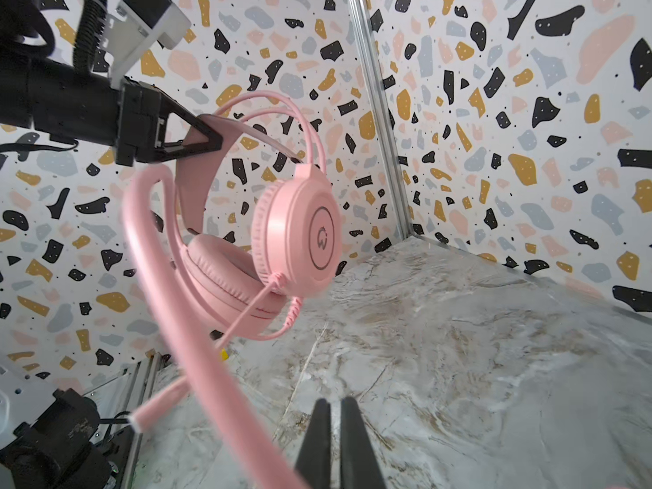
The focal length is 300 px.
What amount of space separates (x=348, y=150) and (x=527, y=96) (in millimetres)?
424

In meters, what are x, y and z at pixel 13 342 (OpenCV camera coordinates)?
(-0.637, 0.187, 0.634)

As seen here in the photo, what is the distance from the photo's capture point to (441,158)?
67.1 cm

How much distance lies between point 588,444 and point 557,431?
2.6 cm

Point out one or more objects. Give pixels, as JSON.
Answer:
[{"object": "thin pink cable", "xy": [216, 394]}]

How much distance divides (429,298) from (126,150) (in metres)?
0.519

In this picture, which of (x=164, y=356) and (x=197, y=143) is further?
(x=164, y=356)

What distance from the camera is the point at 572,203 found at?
1.493ft

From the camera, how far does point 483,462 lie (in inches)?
12.32

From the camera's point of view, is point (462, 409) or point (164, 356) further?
point (164, 356)

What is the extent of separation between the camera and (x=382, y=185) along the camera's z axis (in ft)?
2.786

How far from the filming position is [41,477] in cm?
36.9

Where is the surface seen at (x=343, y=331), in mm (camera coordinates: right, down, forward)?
(34, 157, 577)

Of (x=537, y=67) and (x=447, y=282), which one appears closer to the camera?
(x=537, y=67)

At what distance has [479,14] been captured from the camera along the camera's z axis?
47.4 cm

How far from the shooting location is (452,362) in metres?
0.434

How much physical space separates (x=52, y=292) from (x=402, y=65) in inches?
34.67

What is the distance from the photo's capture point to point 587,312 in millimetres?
431
